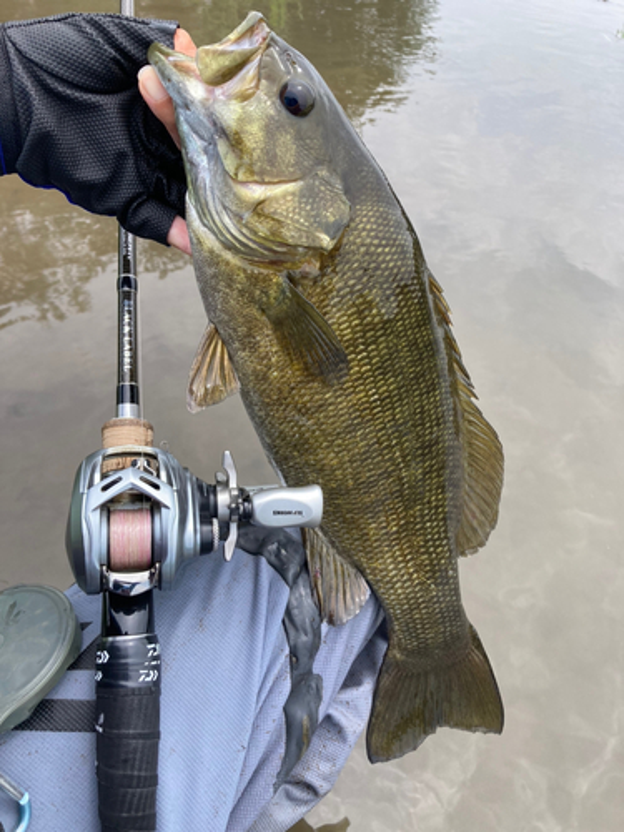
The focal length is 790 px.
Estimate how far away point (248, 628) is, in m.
0.395
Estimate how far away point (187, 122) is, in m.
0.379
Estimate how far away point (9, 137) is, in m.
0.441
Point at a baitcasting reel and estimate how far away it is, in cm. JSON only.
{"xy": [163, 516], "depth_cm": 33.8}
